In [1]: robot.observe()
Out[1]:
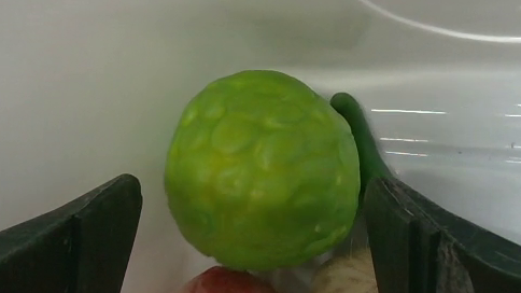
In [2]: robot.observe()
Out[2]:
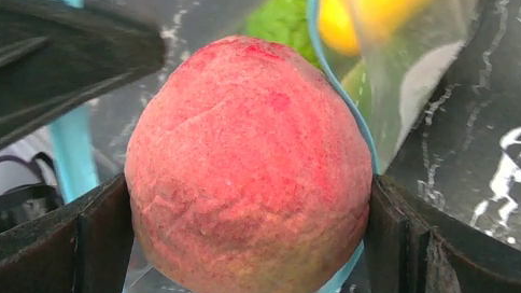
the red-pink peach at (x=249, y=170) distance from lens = 108 millimetres
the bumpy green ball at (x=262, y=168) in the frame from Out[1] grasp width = 67 millimetres
